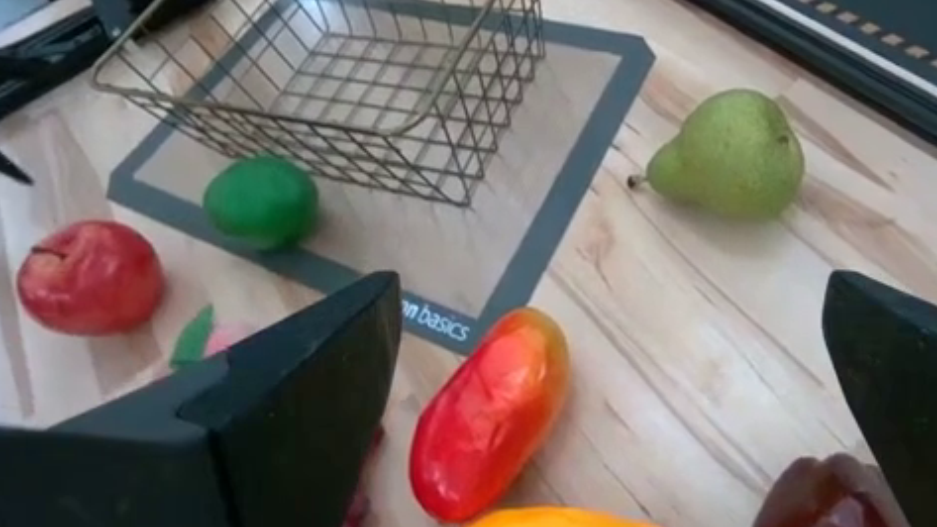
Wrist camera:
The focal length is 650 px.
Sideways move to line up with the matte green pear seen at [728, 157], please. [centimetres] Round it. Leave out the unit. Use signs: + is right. 9
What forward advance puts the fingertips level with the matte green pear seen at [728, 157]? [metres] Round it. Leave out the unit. 0.26
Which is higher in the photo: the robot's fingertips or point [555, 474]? the robot's fingertips
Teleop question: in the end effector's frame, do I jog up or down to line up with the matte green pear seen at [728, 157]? down
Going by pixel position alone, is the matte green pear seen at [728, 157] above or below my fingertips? above
